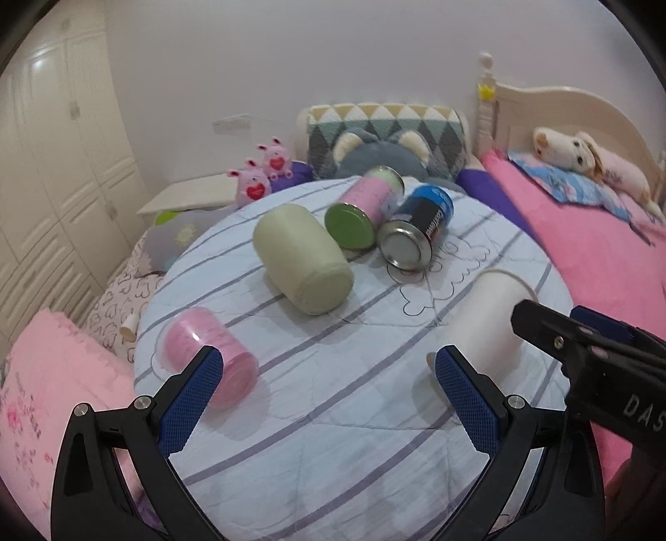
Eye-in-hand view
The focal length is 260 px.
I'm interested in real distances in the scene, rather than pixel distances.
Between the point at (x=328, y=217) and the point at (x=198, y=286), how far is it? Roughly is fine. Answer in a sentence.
It's about 19 centimeters.

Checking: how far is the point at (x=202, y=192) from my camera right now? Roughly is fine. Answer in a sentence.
It's about 122 centimeters away.

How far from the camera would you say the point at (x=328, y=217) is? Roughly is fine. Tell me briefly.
Looks like 30 centimeters.

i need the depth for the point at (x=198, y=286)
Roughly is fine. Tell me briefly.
30 centimeters.

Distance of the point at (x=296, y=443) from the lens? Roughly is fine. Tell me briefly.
Maybe 16 centimeters.

